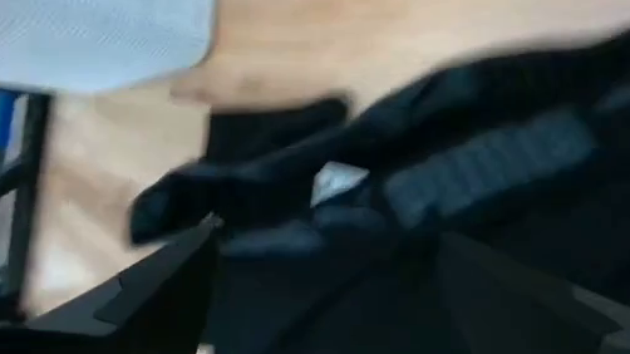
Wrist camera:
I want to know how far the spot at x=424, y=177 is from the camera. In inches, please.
7.0 in
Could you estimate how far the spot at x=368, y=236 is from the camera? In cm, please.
19.2 cm
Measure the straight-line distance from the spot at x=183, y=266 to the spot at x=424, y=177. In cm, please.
12.5 cm
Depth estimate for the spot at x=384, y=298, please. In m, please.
0.200 m
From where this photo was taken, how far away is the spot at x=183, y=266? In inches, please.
3.0 in
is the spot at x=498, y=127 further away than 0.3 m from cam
no
